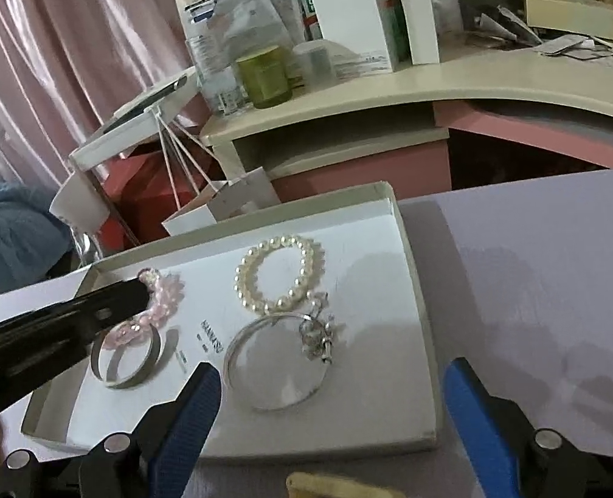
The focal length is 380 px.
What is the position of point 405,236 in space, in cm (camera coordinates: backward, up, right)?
(-22.9, 0.8, 6.1)

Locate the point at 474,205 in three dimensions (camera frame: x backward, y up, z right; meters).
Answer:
(-0.263, 0.034, 0.127)

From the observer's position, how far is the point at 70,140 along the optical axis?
3.043 ft

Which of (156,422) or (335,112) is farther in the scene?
(335,112)

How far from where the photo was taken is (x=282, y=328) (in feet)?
0.777

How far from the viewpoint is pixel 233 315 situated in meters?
0.258

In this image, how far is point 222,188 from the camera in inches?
23.39

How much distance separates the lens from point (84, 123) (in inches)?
34.44

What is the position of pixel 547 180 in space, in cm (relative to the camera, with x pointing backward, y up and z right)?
(-25.7, 5.9, 19.4)

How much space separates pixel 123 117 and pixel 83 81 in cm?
36.7

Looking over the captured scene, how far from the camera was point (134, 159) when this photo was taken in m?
0.761

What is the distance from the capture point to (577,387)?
5.60 inches

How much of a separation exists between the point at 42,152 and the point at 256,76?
2.753ft

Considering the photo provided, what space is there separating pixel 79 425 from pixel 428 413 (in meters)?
0.249

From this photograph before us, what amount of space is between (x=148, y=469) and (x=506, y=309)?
19.6 centimetres

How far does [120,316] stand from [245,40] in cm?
55.5

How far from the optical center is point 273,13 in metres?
0.550

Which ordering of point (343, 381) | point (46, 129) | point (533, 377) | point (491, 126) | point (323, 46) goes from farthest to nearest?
point (46, 129), point (323, 46), point (491, 126), point (343, 381), point (533, 377)

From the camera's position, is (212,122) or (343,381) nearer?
(343,381)

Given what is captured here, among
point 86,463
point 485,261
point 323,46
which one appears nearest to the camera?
point 86,463

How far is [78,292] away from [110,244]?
1.594 ft

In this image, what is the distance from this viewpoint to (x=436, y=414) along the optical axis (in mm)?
148

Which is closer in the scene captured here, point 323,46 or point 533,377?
point 533,377
